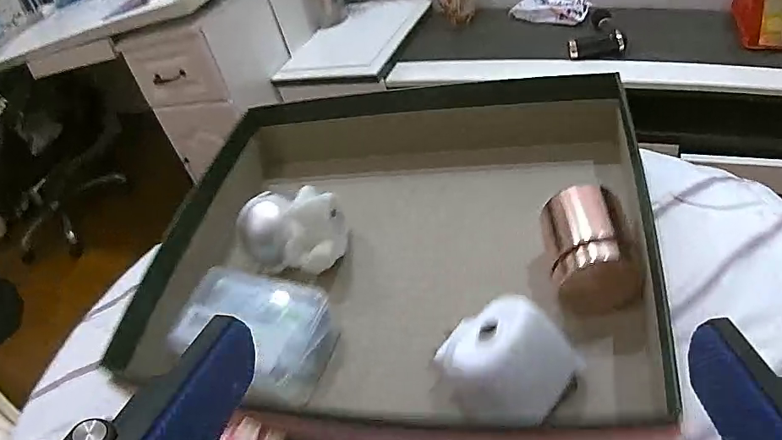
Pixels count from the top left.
(1) If a depth cutoff kept only the closer of the silver ball and the white roll, would the silver ball be kept?
Solution: no
(2) After spinning the image half a turn, is the copper tin located at <588, 248> on the right-hand side?
Solution: no
(3) In standard image pixel coordinates, would the check x(the white roll) < x(the silver ball) pass?
Solution: no
(4) To centre the silver ball in view, should the wrist camera pan left or right?
Solution: left
(5) Is it correct to say that the white roll sits farther from the camera than the silver ball?
Solution: no
